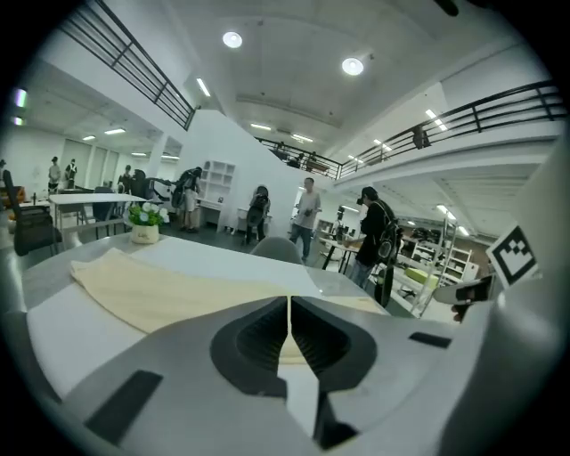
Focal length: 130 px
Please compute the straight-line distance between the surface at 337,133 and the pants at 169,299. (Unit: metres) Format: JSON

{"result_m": 8.12}

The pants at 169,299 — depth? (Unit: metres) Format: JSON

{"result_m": 0.23}

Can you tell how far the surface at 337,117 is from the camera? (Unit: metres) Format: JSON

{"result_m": 4.79}

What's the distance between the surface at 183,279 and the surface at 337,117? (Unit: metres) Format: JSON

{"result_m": 7.31}

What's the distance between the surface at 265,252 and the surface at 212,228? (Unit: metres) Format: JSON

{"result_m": 3.37}

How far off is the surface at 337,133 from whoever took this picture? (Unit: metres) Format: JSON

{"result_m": 5.85}

